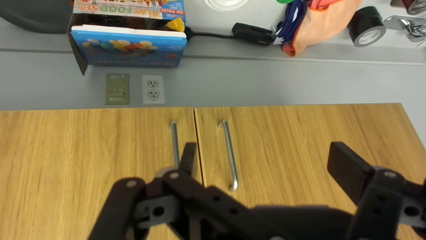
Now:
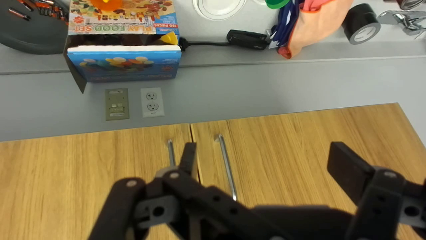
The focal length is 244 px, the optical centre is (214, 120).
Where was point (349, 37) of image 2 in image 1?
[354, 39]
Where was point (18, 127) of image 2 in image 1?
[15, 105]
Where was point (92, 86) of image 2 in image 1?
[93, 69]
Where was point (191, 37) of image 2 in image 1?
[196, 27]
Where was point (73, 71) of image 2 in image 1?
[75, 52]
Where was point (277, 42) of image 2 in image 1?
[281, 39]
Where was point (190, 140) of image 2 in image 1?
[193, 125]
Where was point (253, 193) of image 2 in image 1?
[253, 180]
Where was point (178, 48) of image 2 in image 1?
[184, 36]
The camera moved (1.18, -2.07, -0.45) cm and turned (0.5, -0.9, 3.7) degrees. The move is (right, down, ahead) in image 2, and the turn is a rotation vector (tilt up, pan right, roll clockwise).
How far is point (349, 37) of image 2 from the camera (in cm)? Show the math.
In image 1: (354, 39)
Lens distortion: small
Corrected for the turn = (354, 39) rotated by (-0.5, 0.9, -3.7) degrees = (353, 32)
Shift in y = 32 − 37 = -5 px, too small to triangulate
Depth by eye ≈ 96.8 cm
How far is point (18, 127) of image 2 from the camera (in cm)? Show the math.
In image 1: (15, 105)
Lens distortion: small
Corrected for the turn = (15, 105) rotated by (-0.5, 0.9, -3.7) degrees = (21, 120)
Shift in y = 120 − 127 = -7 px, too small to triangulate
Depth by eye ≈ 70.6 cm
